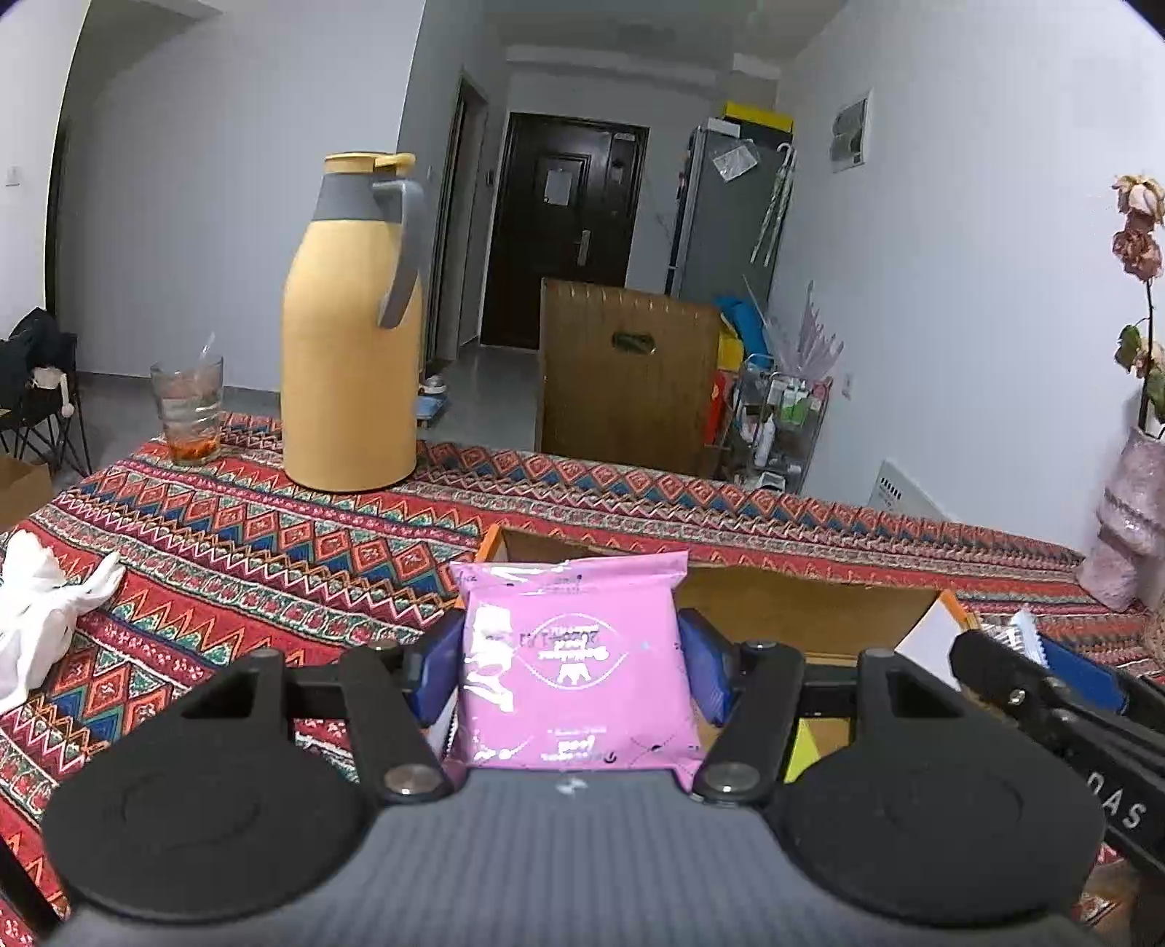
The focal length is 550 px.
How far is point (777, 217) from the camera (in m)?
2.56
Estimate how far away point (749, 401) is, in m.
2.03
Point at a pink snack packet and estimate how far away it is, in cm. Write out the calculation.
Pixel: (576, 656)
Edges: (461, 681), (686, 668)
Span in pixels = √((686 - 461)² + (681 - 668)²) = 225 px
Real span ≈ 5.3 cm
Distance = focal length × real span / span in pixels = 550 × 5.3 / 225 = 13.0 cm
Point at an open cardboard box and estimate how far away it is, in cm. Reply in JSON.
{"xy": [802, 605], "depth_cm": 33.8}
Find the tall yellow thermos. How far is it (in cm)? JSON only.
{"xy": [354, 328], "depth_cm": 42.0}
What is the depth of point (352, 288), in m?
0.41
